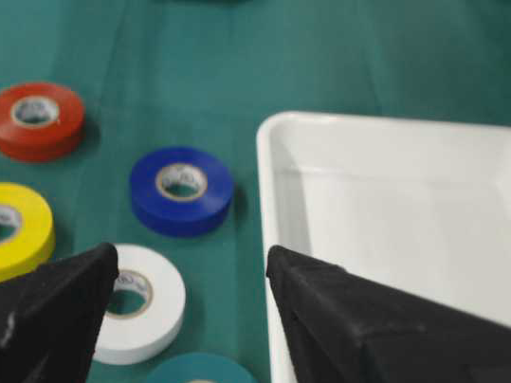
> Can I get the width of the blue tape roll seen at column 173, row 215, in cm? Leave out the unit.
7
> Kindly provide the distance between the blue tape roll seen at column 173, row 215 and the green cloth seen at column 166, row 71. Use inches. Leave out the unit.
8
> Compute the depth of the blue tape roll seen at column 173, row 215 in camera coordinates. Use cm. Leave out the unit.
42
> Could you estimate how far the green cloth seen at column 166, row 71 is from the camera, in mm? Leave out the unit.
554
